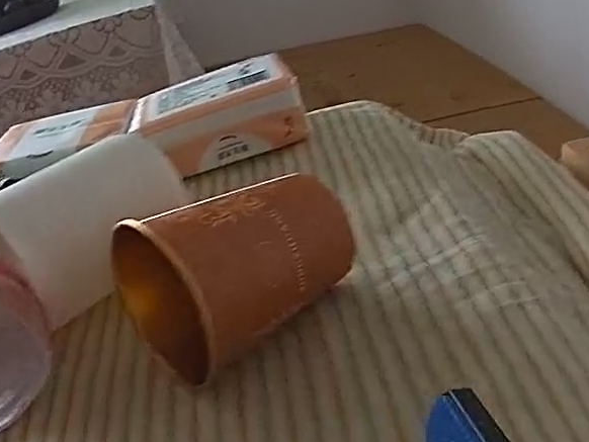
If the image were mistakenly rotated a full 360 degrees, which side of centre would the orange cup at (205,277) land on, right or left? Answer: left
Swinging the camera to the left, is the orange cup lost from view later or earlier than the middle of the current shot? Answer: later
